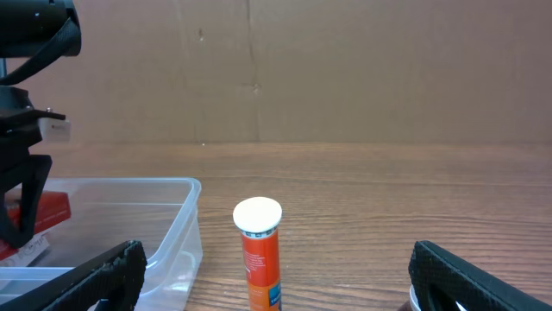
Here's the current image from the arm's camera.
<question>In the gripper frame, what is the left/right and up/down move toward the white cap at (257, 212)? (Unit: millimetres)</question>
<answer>Left by 12 millimetres, down by 49 millimetres</answer>
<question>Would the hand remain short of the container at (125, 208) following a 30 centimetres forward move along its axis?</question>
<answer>Nope</answer>
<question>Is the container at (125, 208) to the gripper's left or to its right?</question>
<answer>Left</answer>
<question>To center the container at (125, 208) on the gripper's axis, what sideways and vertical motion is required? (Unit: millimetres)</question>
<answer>Left by 182 millimetres, down by 130 millimetres</answer>
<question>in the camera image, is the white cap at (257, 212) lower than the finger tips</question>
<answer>Nope</answer>
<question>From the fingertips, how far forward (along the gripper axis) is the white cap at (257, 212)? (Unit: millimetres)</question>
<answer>Around 92 millimetres</answer>
